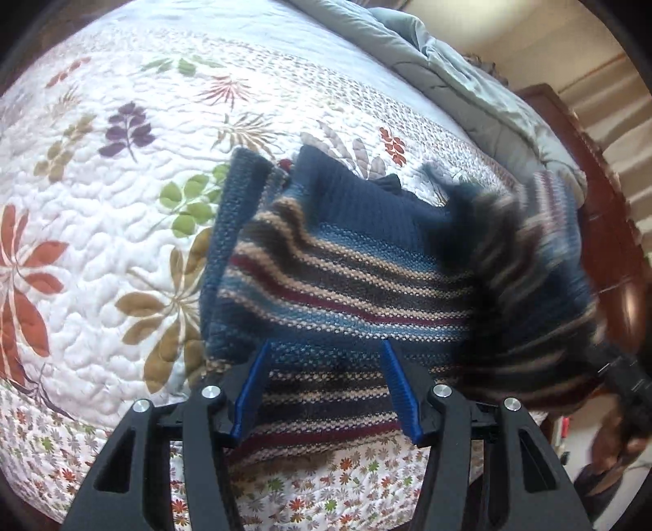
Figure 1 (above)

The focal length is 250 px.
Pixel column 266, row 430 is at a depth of 152 millimetres.
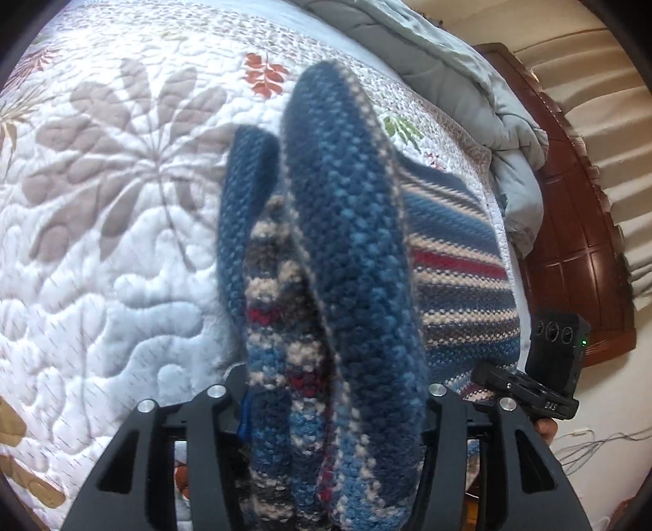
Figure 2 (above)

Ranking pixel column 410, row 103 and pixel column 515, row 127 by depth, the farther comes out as pixel column 515, row 127.
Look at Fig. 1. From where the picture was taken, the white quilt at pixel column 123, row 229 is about 152 millimetres away.
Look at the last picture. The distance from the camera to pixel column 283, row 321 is 82 millimetres.
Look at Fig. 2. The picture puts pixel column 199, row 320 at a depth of 108 millimetres.
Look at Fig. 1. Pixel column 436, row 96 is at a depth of 611 millimetres.
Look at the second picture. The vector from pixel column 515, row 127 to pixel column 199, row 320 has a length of 902 millimetres.
